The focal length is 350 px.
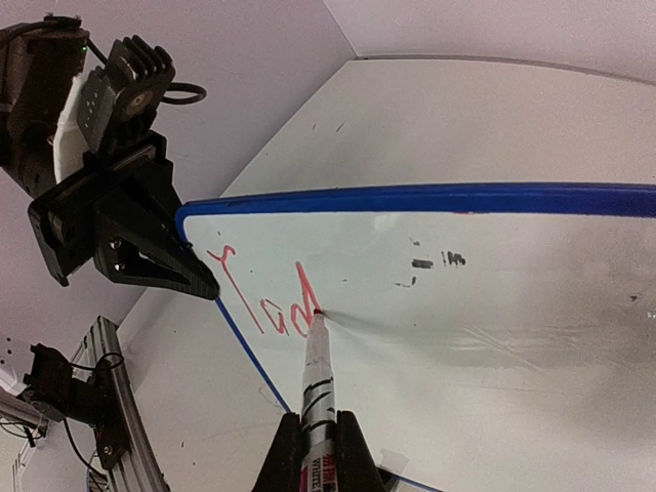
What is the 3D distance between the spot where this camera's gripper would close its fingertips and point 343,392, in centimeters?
7.7

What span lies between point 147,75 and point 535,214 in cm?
14.5

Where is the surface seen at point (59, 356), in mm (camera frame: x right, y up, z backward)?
(-365, -152, -386)

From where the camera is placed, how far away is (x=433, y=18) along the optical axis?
18.70 inches

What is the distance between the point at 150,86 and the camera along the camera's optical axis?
12.9cm

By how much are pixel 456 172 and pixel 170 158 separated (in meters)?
0.458

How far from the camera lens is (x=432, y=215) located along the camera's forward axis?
0.085 m

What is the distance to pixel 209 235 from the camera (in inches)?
6.25

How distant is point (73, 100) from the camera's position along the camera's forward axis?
0.125m

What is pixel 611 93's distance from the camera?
29.0 cm

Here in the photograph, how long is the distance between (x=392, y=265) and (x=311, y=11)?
2.254 feet

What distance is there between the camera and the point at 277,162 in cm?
57.2

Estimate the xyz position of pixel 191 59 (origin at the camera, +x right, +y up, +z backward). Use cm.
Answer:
(-21.8, 31.6, -51.1)

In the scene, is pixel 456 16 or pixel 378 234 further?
pixel 456 16

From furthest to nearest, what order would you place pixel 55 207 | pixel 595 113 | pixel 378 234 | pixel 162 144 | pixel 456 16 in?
pixel 456 16, pixel 595 113, pixel 162 144, pixel 55 207, pixel 378 234

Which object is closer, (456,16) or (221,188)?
(456,16)

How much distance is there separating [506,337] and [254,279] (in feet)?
0.351

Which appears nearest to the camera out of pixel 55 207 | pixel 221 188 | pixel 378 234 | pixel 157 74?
pixel 378 234

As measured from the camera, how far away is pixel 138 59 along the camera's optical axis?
11.6 cm

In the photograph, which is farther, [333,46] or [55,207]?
[333,46]

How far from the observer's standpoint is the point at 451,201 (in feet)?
0.260

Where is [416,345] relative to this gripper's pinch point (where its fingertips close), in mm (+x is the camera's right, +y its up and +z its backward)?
(31, 17, -22)

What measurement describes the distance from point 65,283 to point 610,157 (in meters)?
0.464

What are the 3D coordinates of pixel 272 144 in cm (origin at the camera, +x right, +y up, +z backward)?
(-8.8, 18.9, -62.1)

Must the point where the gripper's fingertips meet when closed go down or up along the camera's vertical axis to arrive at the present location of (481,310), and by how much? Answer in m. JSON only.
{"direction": "up", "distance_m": 0.034}

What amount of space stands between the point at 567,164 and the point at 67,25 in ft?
1.424

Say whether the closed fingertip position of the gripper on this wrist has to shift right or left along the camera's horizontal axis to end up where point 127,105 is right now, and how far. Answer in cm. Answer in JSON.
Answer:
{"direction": "left", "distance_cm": 8.4}
